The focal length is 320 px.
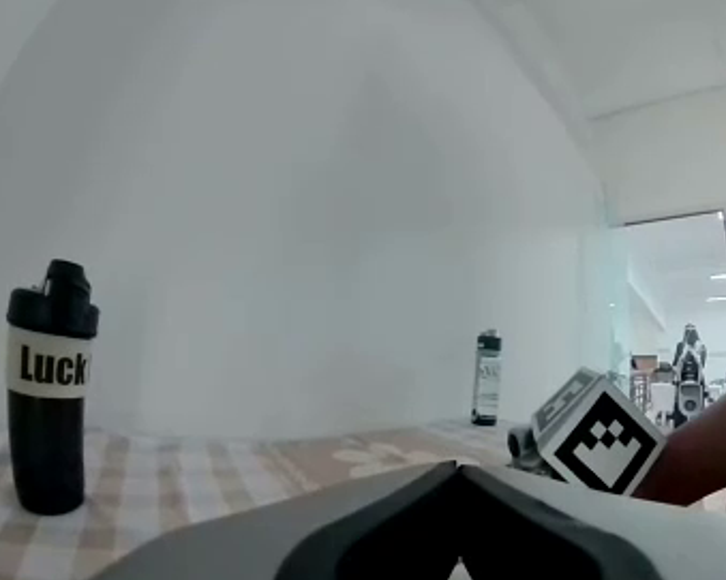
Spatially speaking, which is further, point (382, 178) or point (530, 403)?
point (530, 403)

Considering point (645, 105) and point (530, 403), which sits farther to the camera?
point (645, 105)

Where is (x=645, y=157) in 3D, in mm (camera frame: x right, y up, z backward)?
(2136, 1108, -1791)

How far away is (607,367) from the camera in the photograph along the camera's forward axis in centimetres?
147.4

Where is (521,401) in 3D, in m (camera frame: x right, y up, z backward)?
(0.534, -0.396, -0.988)

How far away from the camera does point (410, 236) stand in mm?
795

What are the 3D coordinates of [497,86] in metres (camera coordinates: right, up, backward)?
(0.497, 0.840, -1.104)

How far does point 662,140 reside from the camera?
166.6 centimetres

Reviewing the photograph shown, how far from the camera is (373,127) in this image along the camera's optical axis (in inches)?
29.87

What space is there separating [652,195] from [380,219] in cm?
248.1

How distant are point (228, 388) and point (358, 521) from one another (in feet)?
1.790

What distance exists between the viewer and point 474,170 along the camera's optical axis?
3.143 feet

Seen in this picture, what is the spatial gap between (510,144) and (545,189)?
0.955 ft

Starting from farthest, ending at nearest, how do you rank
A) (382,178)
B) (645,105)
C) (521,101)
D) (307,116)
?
(645,105), (521,101), (382,178), (307,116)

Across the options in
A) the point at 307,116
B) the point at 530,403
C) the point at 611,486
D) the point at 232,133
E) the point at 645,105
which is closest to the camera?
the point at 611,486

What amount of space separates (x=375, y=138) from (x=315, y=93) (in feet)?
0.571

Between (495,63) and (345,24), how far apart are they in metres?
0.762

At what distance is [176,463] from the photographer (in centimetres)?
39.3

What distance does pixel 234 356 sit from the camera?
1.846ft

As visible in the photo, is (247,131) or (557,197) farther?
(557,197)

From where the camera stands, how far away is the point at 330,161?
0.691 metres

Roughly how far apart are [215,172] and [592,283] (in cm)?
173.1

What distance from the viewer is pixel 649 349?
7.545ft
